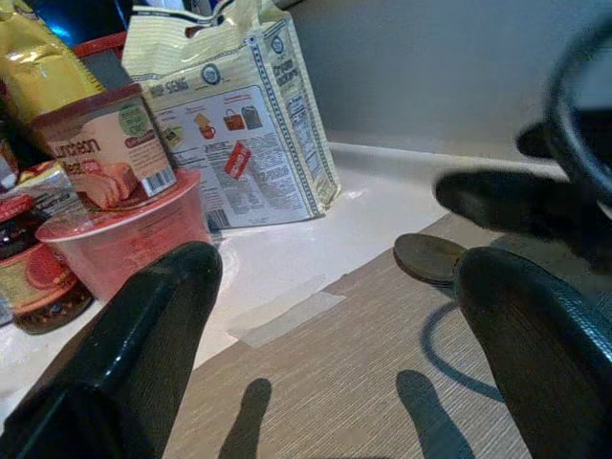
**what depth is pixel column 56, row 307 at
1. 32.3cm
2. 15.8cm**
1. 32.3cm

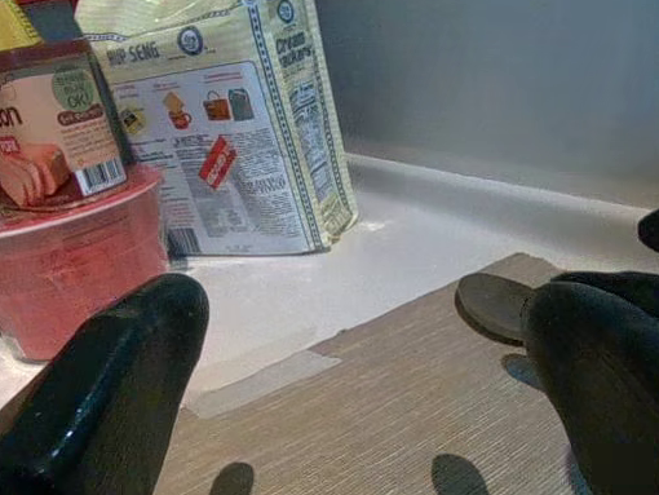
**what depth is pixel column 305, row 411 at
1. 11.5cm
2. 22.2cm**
2. 22.2cm

